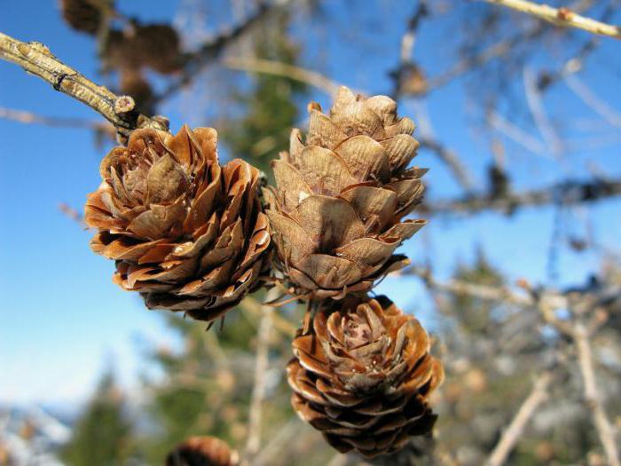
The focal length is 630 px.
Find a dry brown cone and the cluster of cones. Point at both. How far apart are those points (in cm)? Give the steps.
Dry brown cone: pixel (345, 197), depth ~ 9.4 cm
Cluster of cones: pixel (293, 247), depth ~ 9.6 cm
Offset in the image plane ~ 1.1 cm
Depth offset = 9.6 - 9.4 = 0.2 cm
Total distance = sqrt(offset in the image plane**2 + depth offset**2) = sqrt(1.1**2 + 0.2**2) = 1.1 cm
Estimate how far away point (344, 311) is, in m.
0.102
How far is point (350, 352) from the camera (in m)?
0.099
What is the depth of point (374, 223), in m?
0.096
